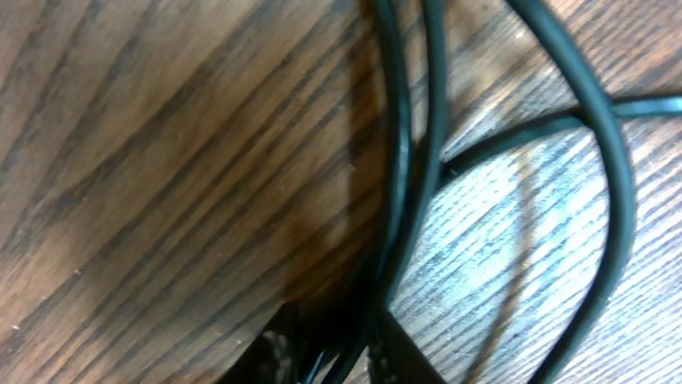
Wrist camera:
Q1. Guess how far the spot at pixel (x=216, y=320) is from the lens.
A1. 9.5 centimeters

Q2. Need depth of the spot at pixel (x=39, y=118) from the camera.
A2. 7.4 centimeters

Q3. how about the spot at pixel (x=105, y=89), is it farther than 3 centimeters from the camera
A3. Yes

